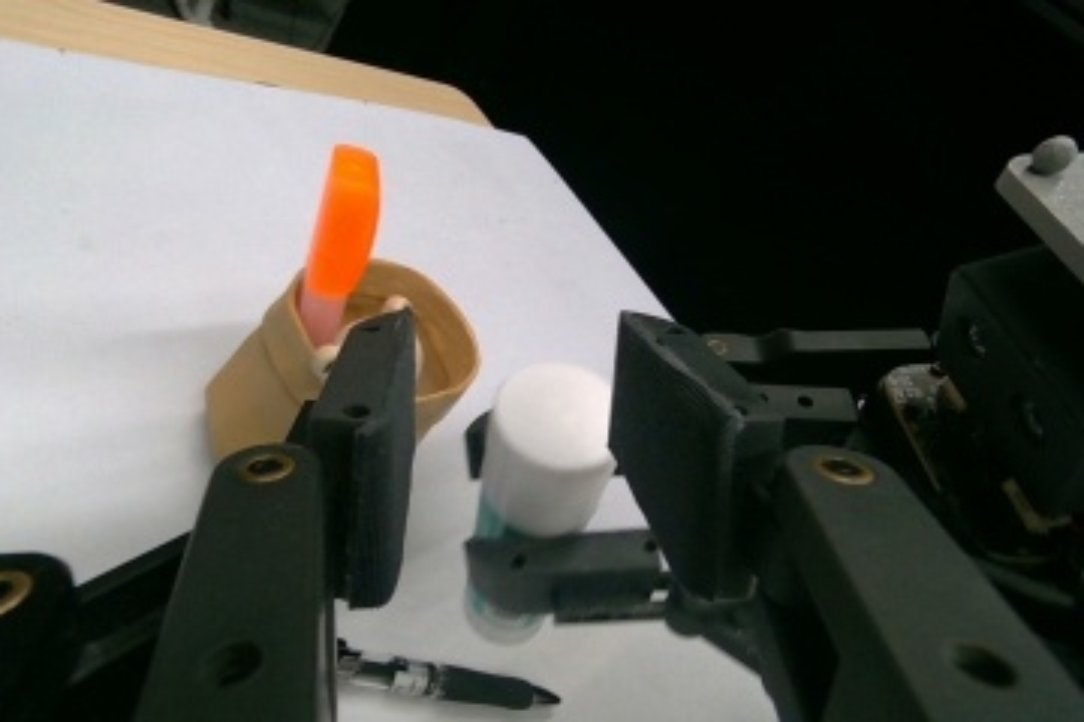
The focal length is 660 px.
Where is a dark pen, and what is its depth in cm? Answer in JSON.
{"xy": [432, 681], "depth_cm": 23.2}
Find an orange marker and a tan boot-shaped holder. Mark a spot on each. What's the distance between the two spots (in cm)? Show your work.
Orange marker: pixel (350, 188), depth ≈ 18.1 cm
Tan boot-shaped holder: pixel (269, 383), depth ≈ 21.7 cm
Difference across the image ≈ 6.5 cm
Depth difference = 21.7 - 18.1 = 3.6 cm
Distance = √(difference across the image² + depth difference²) = √(6.5² + 3.6²) = 7.4 cm
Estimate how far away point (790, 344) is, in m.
0.169
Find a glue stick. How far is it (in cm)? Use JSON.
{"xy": [546, 473], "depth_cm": 14.2}
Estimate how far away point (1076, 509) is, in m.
0.120
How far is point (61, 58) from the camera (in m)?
0.344
